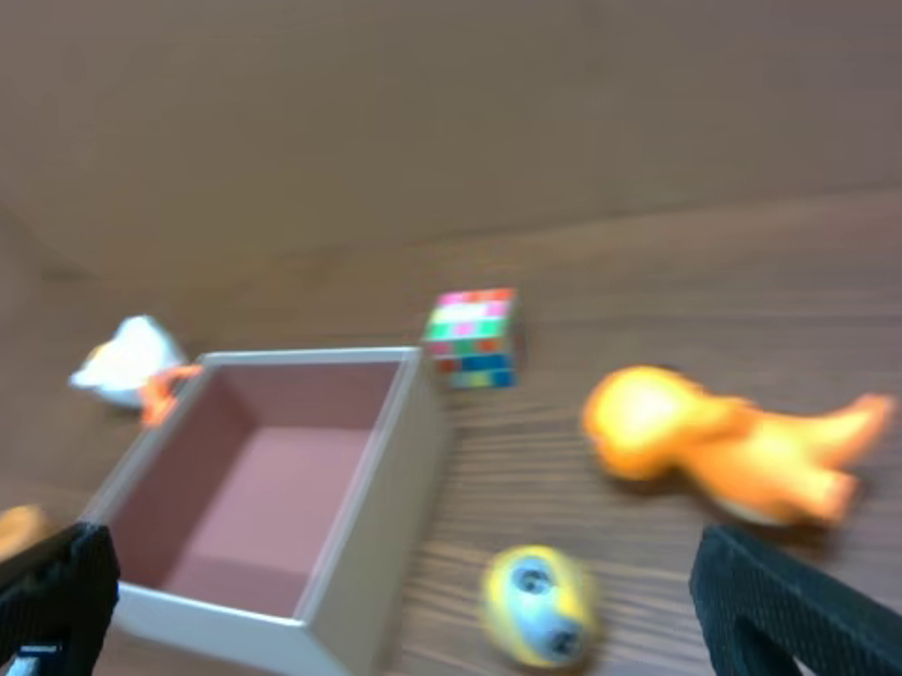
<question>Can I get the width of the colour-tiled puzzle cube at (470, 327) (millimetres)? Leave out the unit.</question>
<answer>67</answer>
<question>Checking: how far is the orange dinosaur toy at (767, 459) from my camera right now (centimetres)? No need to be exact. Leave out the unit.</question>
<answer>30</answer>
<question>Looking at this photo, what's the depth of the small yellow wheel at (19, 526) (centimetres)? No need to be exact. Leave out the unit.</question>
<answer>52</answer>
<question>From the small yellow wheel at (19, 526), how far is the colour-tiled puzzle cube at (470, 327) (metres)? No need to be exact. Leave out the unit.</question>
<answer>0.42</answer>
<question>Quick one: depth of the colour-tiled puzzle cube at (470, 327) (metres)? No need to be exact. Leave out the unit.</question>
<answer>0.47</answer>
